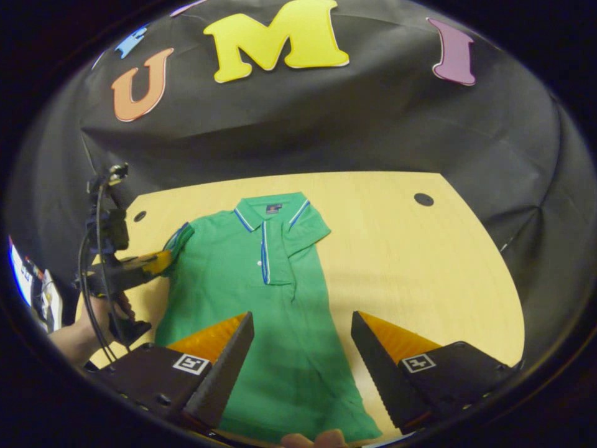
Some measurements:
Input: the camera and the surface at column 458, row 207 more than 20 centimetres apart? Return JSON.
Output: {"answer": true}
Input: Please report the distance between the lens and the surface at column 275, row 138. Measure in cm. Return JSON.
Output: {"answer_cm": 50.1}
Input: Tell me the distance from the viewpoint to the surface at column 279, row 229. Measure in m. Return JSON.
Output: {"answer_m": 0.375}
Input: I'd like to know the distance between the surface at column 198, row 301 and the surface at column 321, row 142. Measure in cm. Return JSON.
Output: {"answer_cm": 50.9}
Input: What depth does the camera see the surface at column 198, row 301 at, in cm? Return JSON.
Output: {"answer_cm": 28.0}
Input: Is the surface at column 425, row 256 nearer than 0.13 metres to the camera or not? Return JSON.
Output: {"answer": false}
